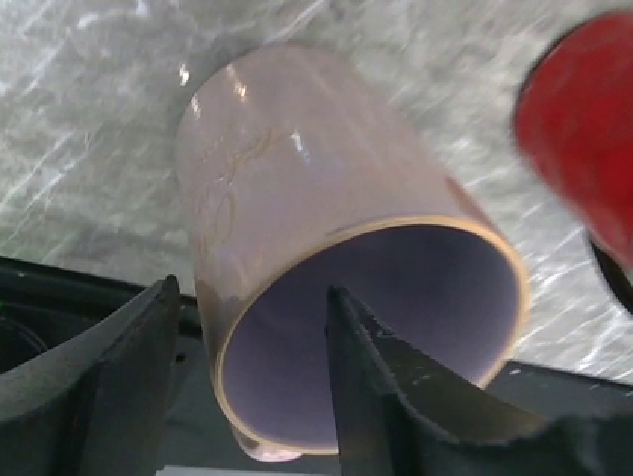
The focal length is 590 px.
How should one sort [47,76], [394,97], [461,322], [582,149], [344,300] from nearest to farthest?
1. [344,300]
2. [461,322]
3. [47,76]
4. [582,149]
5. [394,97]

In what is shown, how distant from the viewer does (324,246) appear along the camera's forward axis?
13.0cm

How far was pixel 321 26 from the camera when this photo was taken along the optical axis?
21.9 centimetres

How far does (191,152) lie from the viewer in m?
0.195

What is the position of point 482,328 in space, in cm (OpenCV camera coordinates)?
(4.7, 2.6, 17.4)

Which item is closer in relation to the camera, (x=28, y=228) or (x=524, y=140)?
(x=28, y=228)

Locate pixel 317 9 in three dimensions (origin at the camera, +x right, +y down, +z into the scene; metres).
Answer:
(0.000, -0.083, 0.215)

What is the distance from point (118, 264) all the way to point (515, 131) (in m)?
0.187

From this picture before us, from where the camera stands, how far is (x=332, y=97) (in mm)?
184

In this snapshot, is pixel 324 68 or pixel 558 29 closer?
pixel 324 68

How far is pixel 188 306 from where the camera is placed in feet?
0.925

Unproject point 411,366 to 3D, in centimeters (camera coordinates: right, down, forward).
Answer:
(1.5, 2.0, 9.4)

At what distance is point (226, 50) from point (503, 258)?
0.126 metres

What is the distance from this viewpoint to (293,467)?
0.383 m

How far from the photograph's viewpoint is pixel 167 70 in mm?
212

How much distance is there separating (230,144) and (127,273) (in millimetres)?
116

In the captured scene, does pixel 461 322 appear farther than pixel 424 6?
No

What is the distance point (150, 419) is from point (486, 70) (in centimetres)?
20.0

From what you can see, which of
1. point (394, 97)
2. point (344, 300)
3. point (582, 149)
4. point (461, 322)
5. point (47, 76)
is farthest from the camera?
point (394, 97)

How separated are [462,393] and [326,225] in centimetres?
5.8

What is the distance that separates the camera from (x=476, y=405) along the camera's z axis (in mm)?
78

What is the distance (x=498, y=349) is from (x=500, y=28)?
137mm

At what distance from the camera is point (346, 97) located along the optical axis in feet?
0.609
